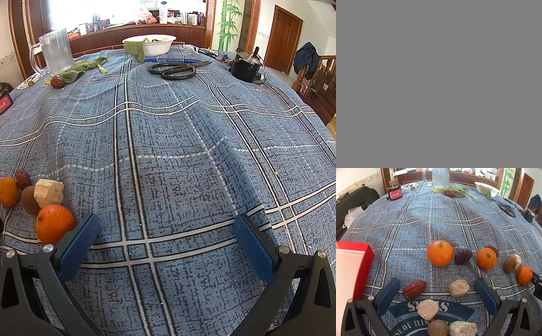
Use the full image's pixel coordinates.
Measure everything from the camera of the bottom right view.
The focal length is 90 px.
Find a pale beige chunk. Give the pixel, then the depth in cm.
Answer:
(459, 288), 9.6 cm

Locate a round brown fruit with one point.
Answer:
[438,330]

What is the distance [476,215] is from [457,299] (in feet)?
0.59

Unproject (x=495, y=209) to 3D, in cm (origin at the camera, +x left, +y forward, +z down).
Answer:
(-19.9, 24.1, -14.9)

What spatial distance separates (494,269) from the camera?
0.12 meters

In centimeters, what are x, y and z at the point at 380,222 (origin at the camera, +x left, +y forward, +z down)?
(15.5, 19.1, -7.7)

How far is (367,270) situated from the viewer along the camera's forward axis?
105 mm

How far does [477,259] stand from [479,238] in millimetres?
62

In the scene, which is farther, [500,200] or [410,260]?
[500,200]

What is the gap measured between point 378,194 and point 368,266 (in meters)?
1.32

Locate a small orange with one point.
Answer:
[524, 275]

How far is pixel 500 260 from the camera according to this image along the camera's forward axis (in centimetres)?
13.3

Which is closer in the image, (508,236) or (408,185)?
(508,236)

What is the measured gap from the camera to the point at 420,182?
42.8 centimetres

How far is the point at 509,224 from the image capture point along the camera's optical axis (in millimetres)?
190

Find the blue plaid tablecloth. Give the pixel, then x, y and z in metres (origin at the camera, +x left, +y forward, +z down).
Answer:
[423, 223], at (0.031, 0.180, -0.059)

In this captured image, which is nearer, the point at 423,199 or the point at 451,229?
the point at 451,229

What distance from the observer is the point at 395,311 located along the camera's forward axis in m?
0.08

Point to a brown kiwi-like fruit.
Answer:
(509,265)

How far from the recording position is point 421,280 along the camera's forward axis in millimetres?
106

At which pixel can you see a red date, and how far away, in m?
(414, 290), 0.093 m

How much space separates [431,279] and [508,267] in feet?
0.40

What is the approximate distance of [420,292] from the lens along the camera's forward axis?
0.10 metres
